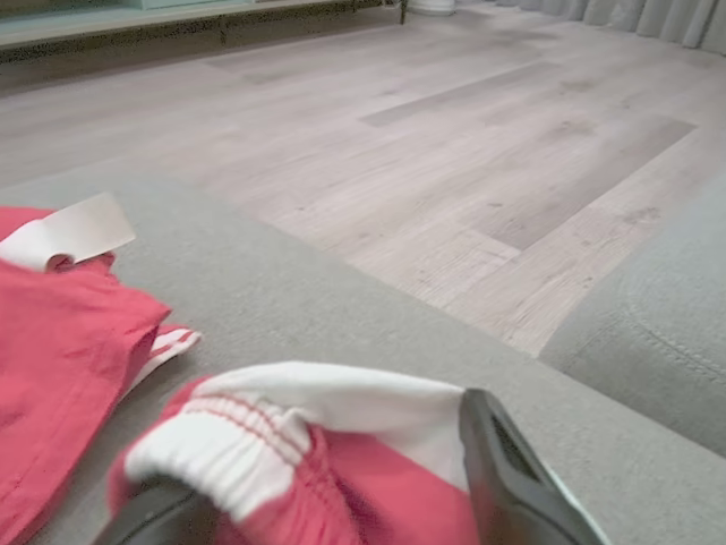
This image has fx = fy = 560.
I'd like the distance from the camera to pixel (86, 75).
a. 1.11 metres
b. 1.92 metres
c. 0.64 metres
d. 3.33 metres
Answer: b.
How much distance separates the camera from pixel (562, 236)?
a. 0.66 metres
b. 1.22 metres
c. 2.27 metres
d. 4.20 metres
Answer: b.
For the log: distance between pixel (52, 164) and pixel (584, 279)?
a. 1.21 metres
b. 2.16 metres
Answer: a.
Distance from pixel (86, 75) to pixel (562, 236)?
a. 0.59 metres
b. 1.61 metres
c. 0.36 metres
d. 0.98 metres
Answer: b.
How far back is pixel (256, 41) relative to pixel (468, 189), as seen by the camera?
a. 1.05 metres
b. 0.67 metres
Answer: a.
Give the depth of pixel (580, 41) relative to the camera.
a. 7.52 metres
b. 2.91 metres
c. 12.10 metres
d. 4.67 metres
Answer: b.
I want the one farther from the camera, pixel (52, 164) or pixel (584, 279).
a. pixel (584, 279)
b. pixel (52, 164)
Answer: b.
